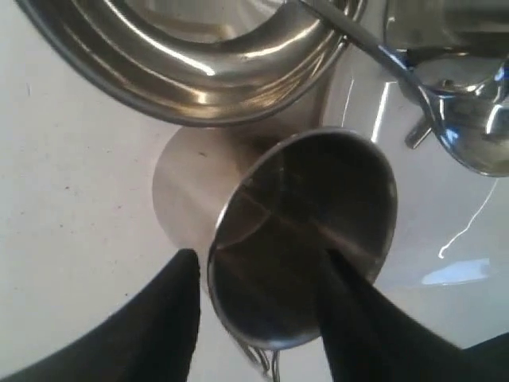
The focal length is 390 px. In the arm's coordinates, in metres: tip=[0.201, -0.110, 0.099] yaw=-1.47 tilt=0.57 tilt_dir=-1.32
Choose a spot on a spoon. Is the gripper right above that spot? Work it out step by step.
Spoon: at (481, 149)
Going straight down, the gripper lands at: (166, 201)
Offset right in the image ≈ 0.103 m
Offset up in the image ≈ 0.030 m
Image right, in the arm's axes = (cos(yaw), sin(yaw)) = (cos(-1.47), sin(-1.47)) = (0.101, -0.995)
Image up, in the arm's axes = (-sin(yaw), cos(yaw)) = (0.995, 0.101)
Move = offset right * image right + offset up * image up = 0.103 * (0.101, -0.995) + 0.030 * (0.995, 0.101) = (0.040, -0.099) m
Target = tip + move = (0.201, -0.110) + (0.040, -0.099) = (0.241, -0.209) m
Distance to move = sqrt(0.040^2 + (-0.099)^2) = 0.107 m
Lined up (within 0.02 m)? 0.107 >= 0.02, so no
